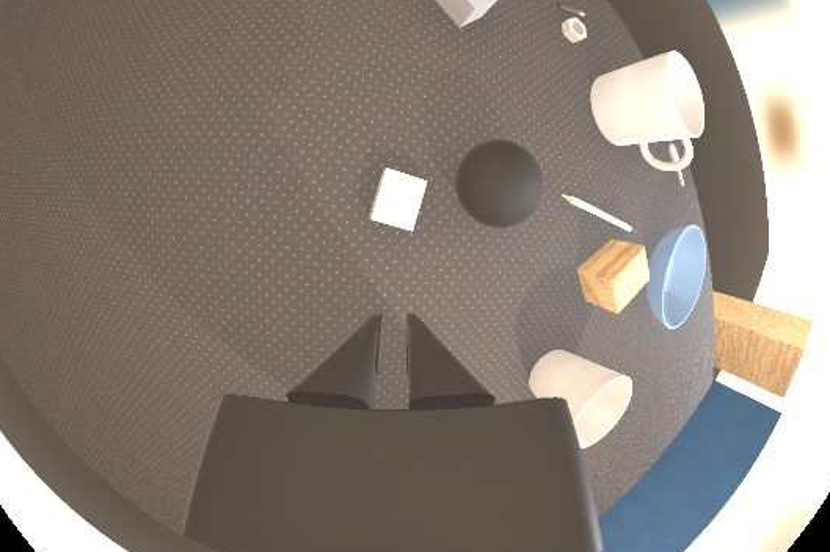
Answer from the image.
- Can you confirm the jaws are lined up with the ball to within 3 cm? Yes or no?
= no
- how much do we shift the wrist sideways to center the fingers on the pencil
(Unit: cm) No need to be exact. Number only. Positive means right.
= 21
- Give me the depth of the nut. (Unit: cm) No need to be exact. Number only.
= 25
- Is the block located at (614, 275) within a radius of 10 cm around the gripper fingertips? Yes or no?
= no
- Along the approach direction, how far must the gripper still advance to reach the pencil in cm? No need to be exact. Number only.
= 15
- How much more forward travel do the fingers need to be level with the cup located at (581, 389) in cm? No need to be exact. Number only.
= 1
